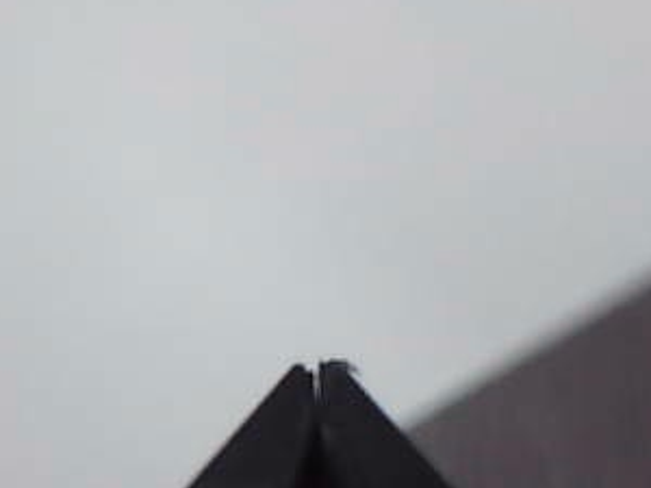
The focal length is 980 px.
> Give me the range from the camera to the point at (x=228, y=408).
Close to 84.2 cm.
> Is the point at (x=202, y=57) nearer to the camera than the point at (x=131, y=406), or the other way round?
Closer: the point at (x=202, y=57)
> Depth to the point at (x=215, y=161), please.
The point at (x=215, y=161) sits about 77.0 cm away.
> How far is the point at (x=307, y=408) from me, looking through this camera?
The camera is 11.1 cm from the point at (x=307, y=408).
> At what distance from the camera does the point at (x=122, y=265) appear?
81.3 cm or so.
